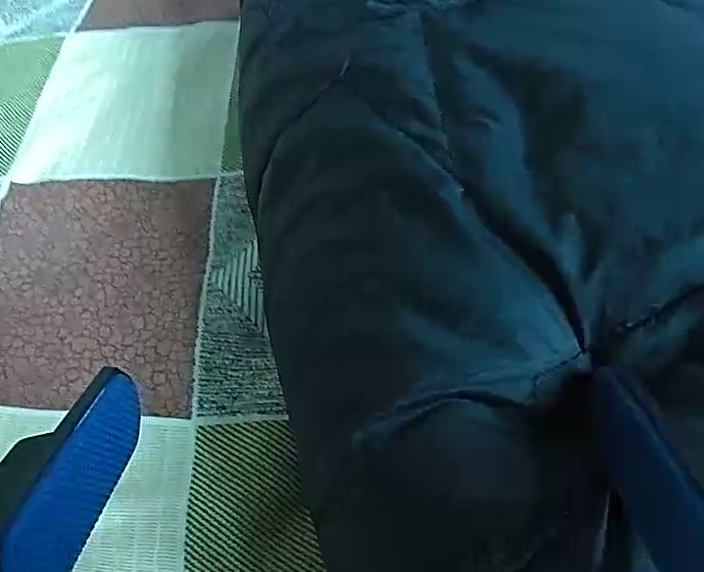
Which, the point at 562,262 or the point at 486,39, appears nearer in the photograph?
the point at 562,262

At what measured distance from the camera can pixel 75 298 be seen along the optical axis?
20.8 cm

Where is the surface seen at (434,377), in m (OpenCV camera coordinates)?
(0.016, 0.018, 0.117)

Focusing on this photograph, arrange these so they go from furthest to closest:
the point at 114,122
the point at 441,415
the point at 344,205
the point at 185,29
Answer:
the point at 185,29
the point at 114,122
the point at 344,205
the point at 441,415

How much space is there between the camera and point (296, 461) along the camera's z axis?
7.01 inches

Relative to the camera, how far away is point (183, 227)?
0.752 ft

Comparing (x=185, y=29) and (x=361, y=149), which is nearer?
(x=361, y=149)

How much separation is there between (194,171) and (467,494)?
185 mm

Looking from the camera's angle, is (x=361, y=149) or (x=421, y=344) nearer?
(x=421, y=344)

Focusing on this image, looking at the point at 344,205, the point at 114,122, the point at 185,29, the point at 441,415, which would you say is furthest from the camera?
the point at 185,29

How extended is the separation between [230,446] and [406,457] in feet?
0.272

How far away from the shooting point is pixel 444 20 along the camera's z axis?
0.504ft

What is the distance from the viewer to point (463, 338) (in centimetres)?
11.9

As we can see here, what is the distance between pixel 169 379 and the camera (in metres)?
0.192

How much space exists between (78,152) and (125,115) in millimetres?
30

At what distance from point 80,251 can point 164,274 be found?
0.126ft

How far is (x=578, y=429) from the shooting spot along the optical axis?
4.49 inches

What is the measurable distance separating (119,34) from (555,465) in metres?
0.305

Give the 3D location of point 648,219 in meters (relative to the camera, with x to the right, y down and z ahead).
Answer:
(0.067, -0.014, 0.125)

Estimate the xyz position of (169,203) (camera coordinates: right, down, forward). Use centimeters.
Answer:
(-7.4, -3.2, 23.6)

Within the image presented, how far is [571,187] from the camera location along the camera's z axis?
130mm

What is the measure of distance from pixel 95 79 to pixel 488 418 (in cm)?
26.0

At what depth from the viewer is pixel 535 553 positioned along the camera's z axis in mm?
100
